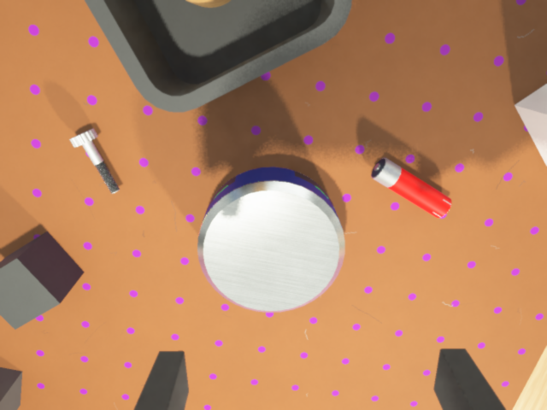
The camera's distance to the bolt seen at (95, 157) comes out to 24.3 cm.
The 3D distance between the bolt seen at (95, 157) and the surface at (235, 234) comes to 9.3 cm.
Looking at the surface at (420, 370) and the cube seen at (35, 279), the one further back is the surface at (420, 370).
From the viewpoint of this photo, the surface at (26, 331) is 30.0 cm away.
The estimated depth of the surface at (67, 223) from the camera is 26.9 cm.
The can seen at (271, 240) lies at roughly 23.7 cm from the camera.
In this photo, of the surface at (486, 2) and the surface at (433, 178), the one closer to the camera is the surface at (486, 2).
The straight-line distance between the cube seen at (35, 279) and the can seen at (271, 240) is 13.8 cm.
